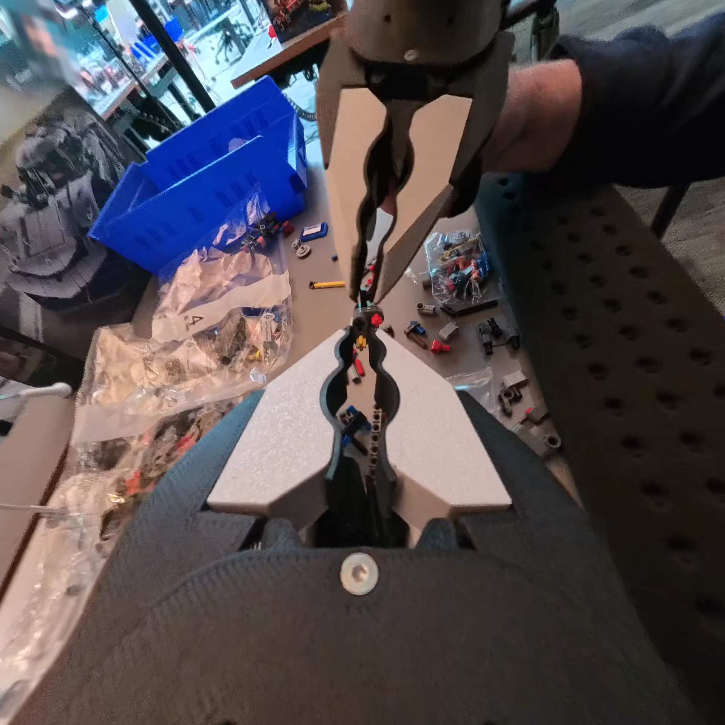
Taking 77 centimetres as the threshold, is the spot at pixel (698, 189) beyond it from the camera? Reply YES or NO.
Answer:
YES.
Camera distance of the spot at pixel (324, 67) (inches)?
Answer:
6.1 inches.
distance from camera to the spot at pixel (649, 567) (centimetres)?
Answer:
Estimated at 13.2 centimetres.
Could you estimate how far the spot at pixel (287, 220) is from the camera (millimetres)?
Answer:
It's about 432 millimetres away.
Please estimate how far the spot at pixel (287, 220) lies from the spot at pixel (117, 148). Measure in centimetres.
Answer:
The distance is about 34.0 centimetres.
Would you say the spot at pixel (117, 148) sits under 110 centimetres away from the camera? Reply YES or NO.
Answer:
YES.
